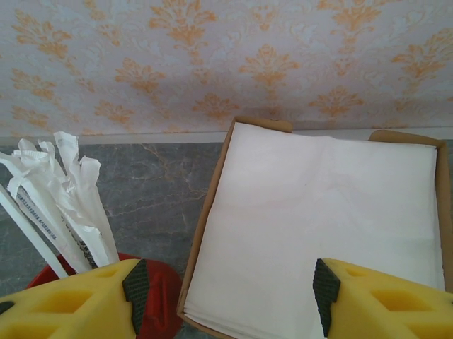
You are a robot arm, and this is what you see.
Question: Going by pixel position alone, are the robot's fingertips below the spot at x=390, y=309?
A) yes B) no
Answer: B) no

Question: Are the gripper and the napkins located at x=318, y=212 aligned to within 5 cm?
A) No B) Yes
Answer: A) No

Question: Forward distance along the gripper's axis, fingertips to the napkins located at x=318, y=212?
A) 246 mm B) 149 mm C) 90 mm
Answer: B) 149 mm

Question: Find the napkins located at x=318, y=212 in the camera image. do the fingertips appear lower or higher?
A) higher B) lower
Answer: B) lower

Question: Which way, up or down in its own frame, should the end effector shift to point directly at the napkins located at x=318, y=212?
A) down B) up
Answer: A) down

